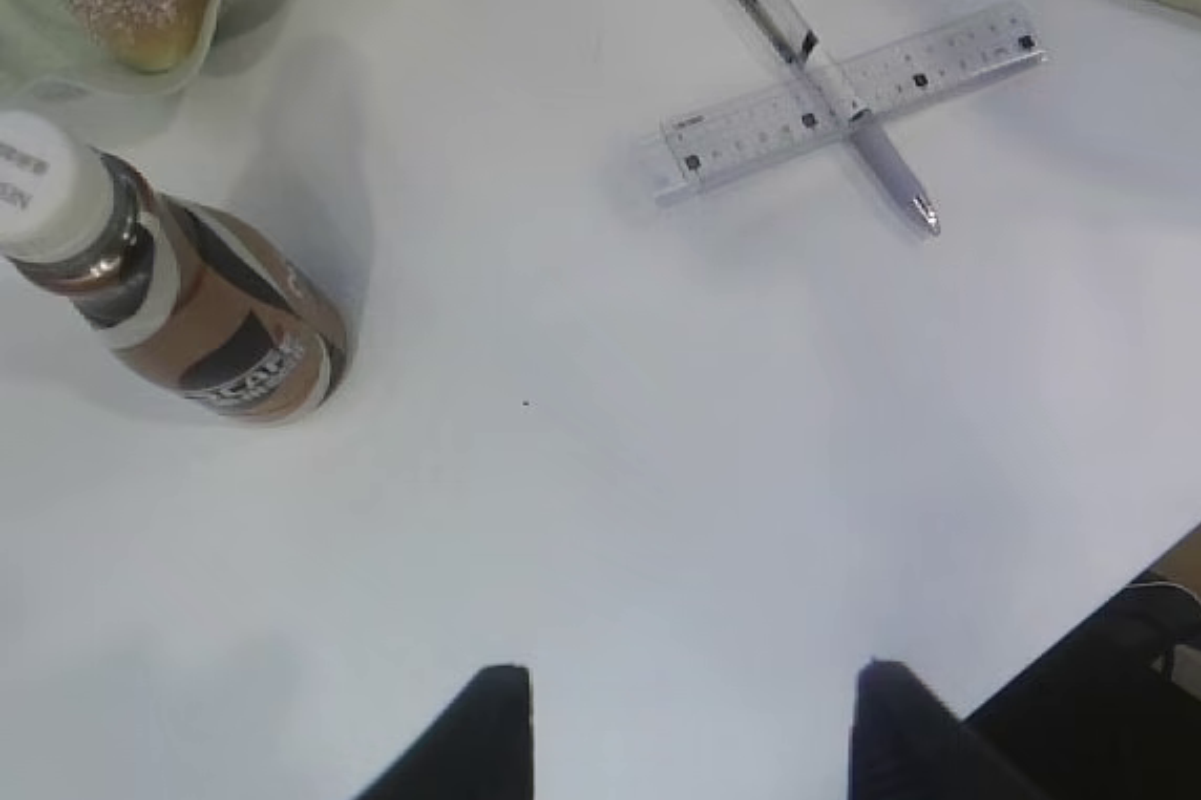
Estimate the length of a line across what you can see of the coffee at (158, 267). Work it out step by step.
Physical size ≈ 4.9 cm
Edge pixels: (113, 355), (194, 201)
Apparent size = √((194 − 113)² + (355 − 201)²) = 174 px
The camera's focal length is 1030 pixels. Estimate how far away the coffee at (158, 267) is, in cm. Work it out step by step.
Distance from the camera = focal length × physical size / apparent size = 1030 × 4.9 / 174 = 29.0 cm
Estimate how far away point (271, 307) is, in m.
0.317
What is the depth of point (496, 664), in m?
0.378
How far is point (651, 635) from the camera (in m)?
0.381
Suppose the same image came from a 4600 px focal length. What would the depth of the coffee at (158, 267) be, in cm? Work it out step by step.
Distance from the camera = focal length × physical size / apparent size = 4600 × 4.9 / 174 = 129.5 cm
